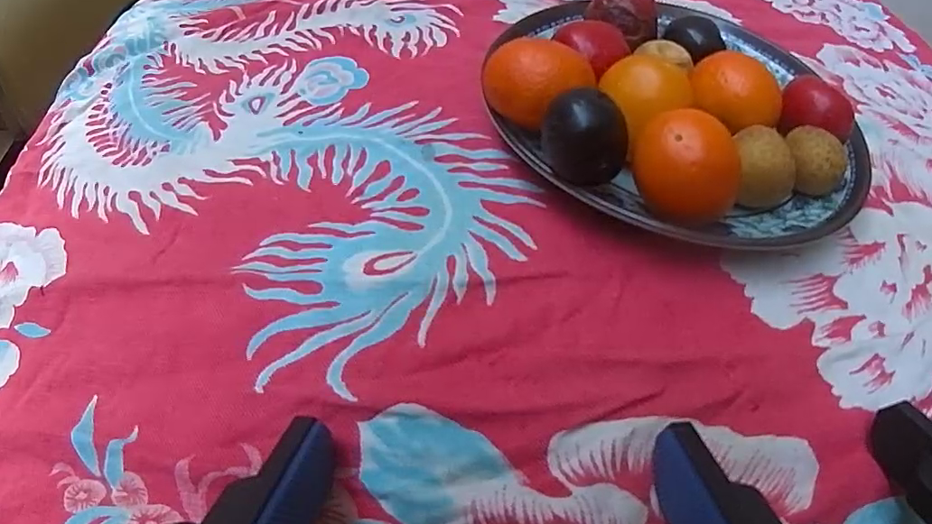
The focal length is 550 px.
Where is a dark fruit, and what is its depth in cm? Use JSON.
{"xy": [585, 133], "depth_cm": 13.6}
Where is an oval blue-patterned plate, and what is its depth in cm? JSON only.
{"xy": [806, 218], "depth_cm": 15.4}
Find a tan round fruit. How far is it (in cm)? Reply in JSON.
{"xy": [766, 161], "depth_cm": 14.6}
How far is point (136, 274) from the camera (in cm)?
14.9
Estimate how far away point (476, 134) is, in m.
0.19
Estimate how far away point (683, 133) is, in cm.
13.3
